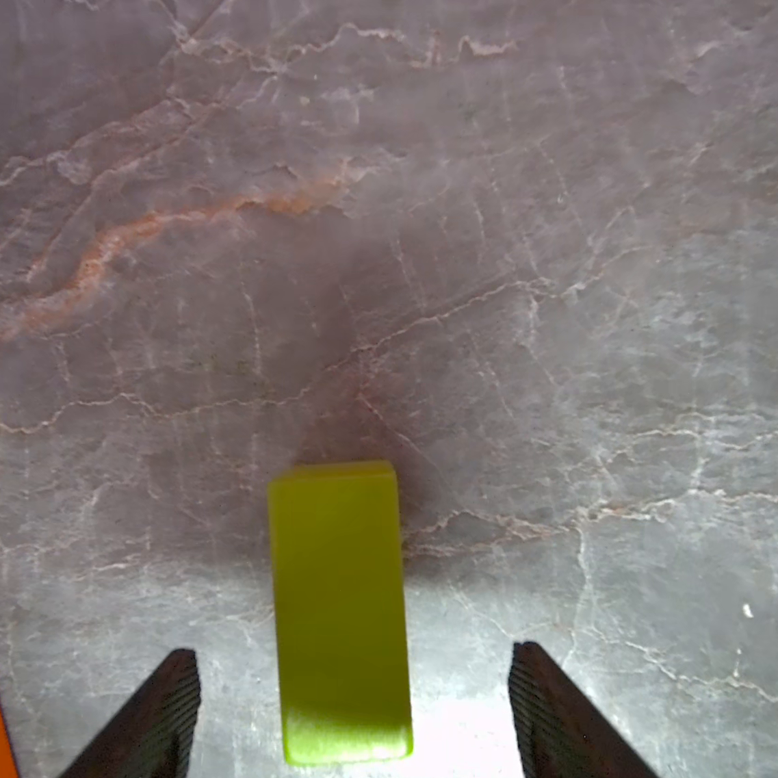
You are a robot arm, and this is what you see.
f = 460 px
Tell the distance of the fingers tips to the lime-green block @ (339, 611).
About 14 mm

